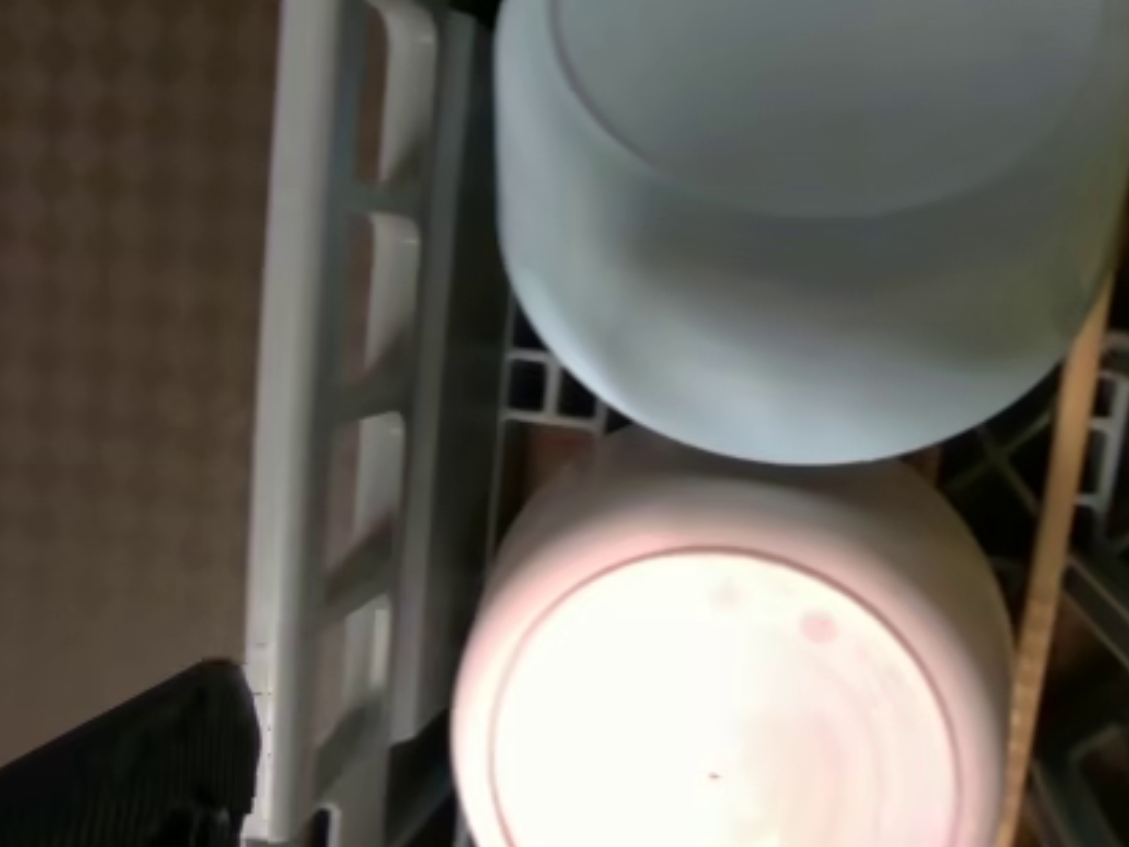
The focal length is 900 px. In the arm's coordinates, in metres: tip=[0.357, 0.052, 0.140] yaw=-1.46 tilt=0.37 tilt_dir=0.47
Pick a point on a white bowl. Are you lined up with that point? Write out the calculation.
White bowl: at (732, 688)
Where the gripper would land: (725, 591)
Gap right in the image ≈ 0.001 m
Gap up in the image ≈ -0.017 m
Image right, in the arm's axes = (cos(yaw), sin(yaw)) = (cos(-1.46), sin(-1.46)) = (0.111, -0.994)
Image up, in the arm's axes = (-sin(yaw), cos(yaw)) = (0.994, 0.111)
Move = gap right · image right + gap up · image up = 0.001 · (0.111, -0.994) + (-0.017) · (0.994, 0.111) = (-0.017, -0.003) m
Goal = tip + move = (0.357, 0.052) + (-0.017, -0.003) = (0.340, 0.049) m
Length of the move = √((-0.017)² + (-0.003)²) = 0.017 m
Lined up (within 0.02 m)? 0.017 < 0.02, so yes
